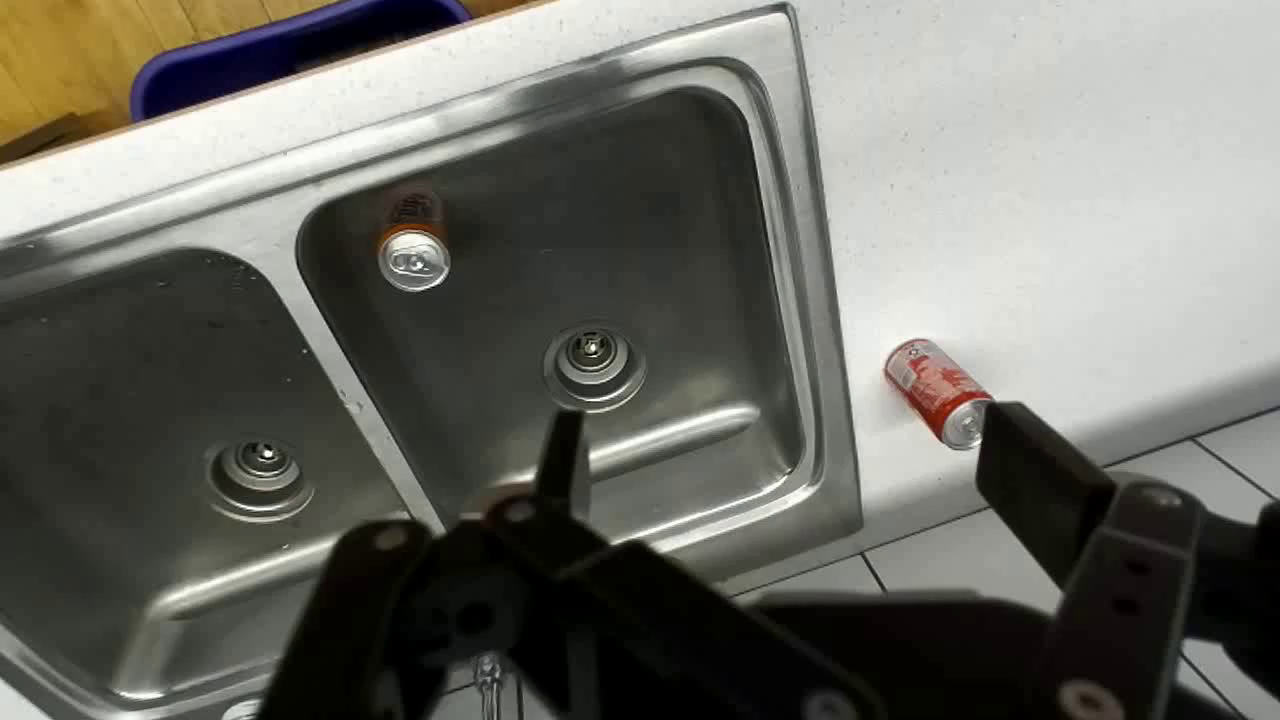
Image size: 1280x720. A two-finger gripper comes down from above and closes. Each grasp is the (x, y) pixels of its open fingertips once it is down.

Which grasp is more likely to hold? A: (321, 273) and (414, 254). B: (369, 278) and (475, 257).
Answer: B

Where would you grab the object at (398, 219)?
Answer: [[367, 236], [462, 255]]

